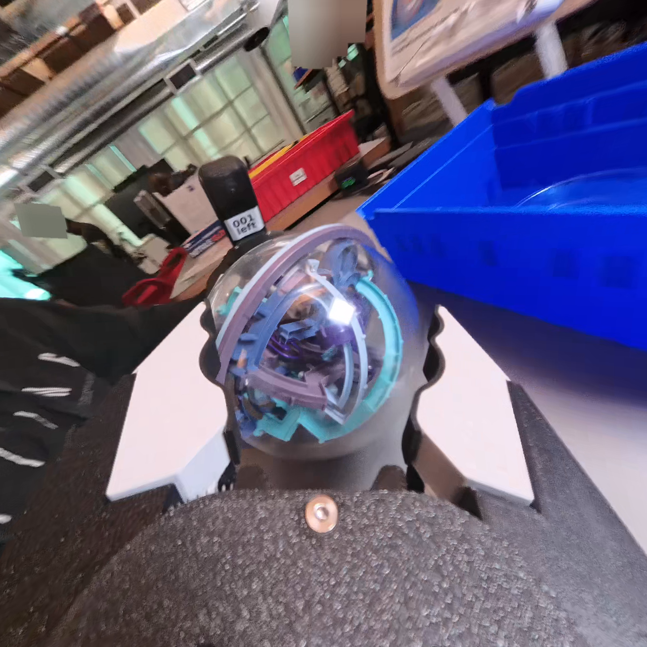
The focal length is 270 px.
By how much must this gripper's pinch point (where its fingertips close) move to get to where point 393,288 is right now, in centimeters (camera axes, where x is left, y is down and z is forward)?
(-4.1, -0.6, 0.6)

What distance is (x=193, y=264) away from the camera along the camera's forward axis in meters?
0.950

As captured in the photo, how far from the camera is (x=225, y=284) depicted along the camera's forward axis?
0.159m

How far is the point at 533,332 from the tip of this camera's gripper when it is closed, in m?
0.170

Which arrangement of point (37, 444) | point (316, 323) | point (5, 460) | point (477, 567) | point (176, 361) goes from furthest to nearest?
point (37, 444) > point (5, 460) > point (316, 323) > point (176, 361) > point (477, 567)

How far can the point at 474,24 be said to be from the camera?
11.87 inches

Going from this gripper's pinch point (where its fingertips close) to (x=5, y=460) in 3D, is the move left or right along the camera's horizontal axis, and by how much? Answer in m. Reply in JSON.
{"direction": "left", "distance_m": 0.287}

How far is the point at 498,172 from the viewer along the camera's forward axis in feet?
1.147

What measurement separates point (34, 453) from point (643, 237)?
47.2 centimetres

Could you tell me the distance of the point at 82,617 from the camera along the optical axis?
39 mm

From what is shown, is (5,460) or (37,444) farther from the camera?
(37,444)

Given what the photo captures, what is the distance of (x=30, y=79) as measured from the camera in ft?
12.195

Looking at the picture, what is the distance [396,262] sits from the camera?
31.8cm

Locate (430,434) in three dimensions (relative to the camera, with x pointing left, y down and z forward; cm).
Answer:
(-2.7, 2.8, 6.8)

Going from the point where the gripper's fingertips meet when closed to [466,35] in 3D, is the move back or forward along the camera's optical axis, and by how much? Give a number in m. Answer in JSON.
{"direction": "forward", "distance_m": 0.158}

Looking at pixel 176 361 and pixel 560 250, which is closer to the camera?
pixel 176 361

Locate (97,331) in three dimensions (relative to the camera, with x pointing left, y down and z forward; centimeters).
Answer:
(34.1, 1.1, 40.9)

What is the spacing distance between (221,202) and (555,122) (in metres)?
0.347

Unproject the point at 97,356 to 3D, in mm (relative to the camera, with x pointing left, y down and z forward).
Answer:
(330, 49, 397)

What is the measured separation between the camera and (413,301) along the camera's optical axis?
0.566 feet

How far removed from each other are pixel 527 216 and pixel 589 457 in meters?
0.134

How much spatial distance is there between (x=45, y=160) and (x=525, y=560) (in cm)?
732.5

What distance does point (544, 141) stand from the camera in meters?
0.291

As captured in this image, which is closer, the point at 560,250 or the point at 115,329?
the point at 560,250

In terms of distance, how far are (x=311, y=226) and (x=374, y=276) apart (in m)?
0.583

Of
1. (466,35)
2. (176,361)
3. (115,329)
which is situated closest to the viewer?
(176,361)

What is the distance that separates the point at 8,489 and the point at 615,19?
2.107 metres
